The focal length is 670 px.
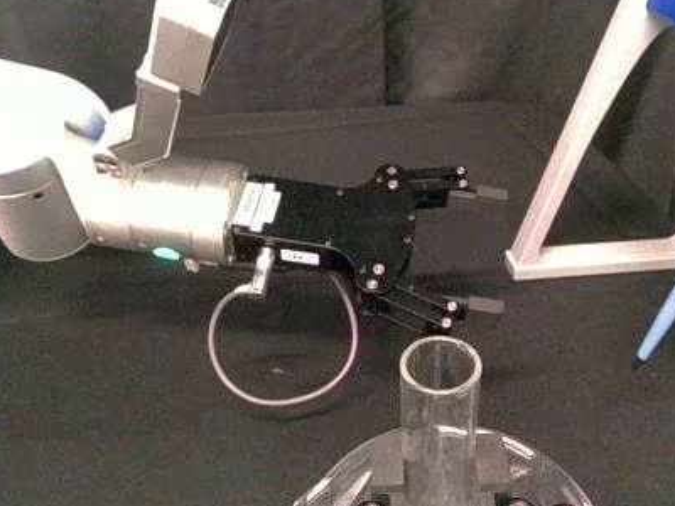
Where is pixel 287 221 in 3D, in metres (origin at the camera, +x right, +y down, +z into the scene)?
(-0.026, -0.017, 0.361)

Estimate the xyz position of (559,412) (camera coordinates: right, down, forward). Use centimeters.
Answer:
(13.8, 9.9, 40.4)

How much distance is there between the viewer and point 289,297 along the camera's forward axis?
1.604ft

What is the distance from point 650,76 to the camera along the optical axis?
30.03 inches

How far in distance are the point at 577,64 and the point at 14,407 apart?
26.66 inches

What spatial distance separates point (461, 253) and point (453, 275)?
0.030 meters

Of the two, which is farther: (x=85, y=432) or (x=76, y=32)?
(x=76, y=32)

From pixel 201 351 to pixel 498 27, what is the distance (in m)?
0.520

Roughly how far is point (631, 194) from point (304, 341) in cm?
35.9

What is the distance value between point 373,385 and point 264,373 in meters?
0.070

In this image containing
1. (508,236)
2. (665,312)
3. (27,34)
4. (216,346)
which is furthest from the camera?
(27,34)

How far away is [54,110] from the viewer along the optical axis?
364 millimetres

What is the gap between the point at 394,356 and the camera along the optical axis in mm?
437

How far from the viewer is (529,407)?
40.9 cm

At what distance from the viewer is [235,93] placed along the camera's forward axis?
774 mm

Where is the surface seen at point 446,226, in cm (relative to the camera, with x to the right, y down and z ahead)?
(9.5, -2.3, 57.3)

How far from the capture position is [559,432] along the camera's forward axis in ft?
1.286

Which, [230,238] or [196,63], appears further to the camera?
[230,238]

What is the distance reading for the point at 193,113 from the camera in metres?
0.783

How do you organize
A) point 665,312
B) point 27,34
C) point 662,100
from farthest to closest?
point 662,100 → point 27,34 → point 665,312

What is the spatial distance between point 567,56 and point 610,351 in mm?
448

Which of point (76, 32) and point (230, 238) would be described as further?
point (76, 32)

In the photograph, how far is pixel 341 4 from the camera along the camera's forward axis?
28.25 inches
